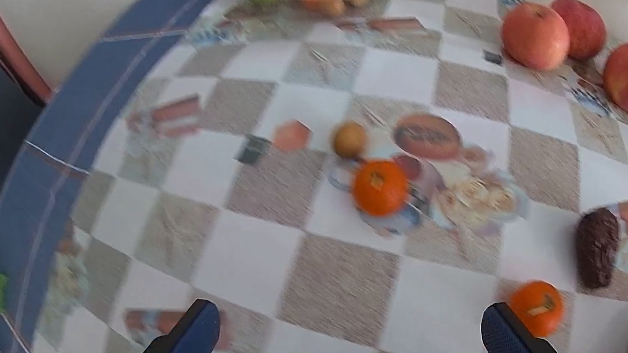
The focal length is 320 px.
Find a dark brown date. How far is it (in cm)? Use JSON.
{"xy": [597, 253], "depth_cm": 16.6}
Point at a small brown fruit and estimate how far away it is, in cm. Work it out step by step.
Position in the image: (348, 140)
Edges: (346, 158), (353, 121)
Apparent size = √((353 − 346)² + (158 − 121)²) = 38 px
Physical size ≈ 2.7 cm
Depth = focal length × physical size ÷ apparent size = 320 × 2.7 ÷ 38 = 22.7 cm
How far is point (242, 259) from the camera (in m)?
0.211
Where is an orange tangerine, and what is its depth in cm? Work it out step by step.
Position in the image: (381, 187)
Edges: (350, 187), (409, 189)
Apparent size = √((409 − 350)² + (189 − 187)²) = 59 px
Physical size ≈ 3.8 cm
Depth = focal length × physical size ÷ apparent size = 320 × 3.8 ÷ 59 = 20.6 cm
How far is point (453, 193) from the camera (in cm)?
21.8
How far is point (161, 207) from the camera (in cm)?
23.1
